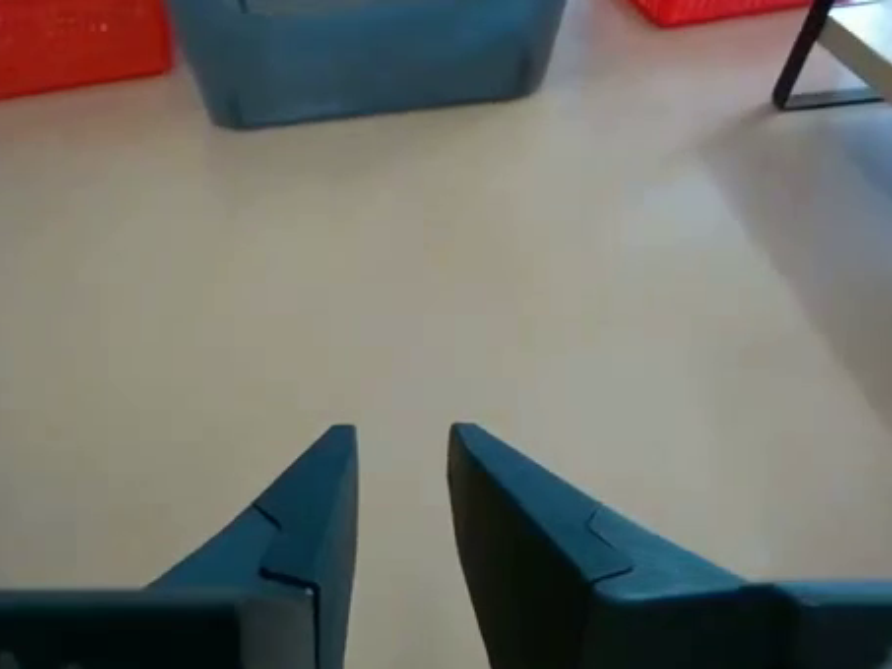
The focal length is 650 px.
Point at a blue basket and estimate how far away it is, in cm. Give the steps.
Position in the image: (296, 60)
Edges: (190, 63), (546, 63)
Size in pixels = 546 - 190 = 356 px
Real size: about 16.9 cm
Distance from the camera = focal length * real size / size in pixels = 650 * 16.9 / 356 = 30.9 cm
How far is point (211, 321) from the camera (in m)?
0.243
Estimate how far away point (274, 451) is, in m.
0.207
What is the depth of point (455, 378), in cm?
22.0
